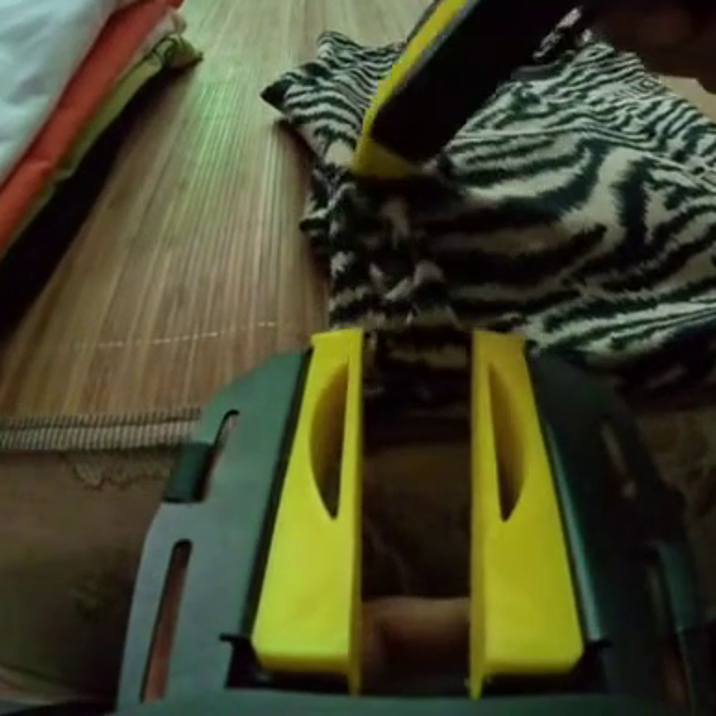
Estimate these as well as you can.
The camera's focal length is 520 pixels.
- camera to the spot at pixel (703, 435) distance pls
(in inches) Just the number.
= 10
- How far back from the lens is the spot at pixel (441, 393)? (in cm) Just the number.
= 24
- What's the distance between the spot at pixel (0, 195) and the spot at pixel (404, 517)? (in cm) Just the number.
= 29
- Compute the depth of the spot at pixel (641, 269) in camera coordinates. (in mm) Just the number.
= 282
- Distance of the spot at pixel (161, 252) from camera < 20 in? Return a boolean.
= true
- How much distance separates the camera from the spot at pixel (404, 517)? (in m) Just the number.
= 0.25
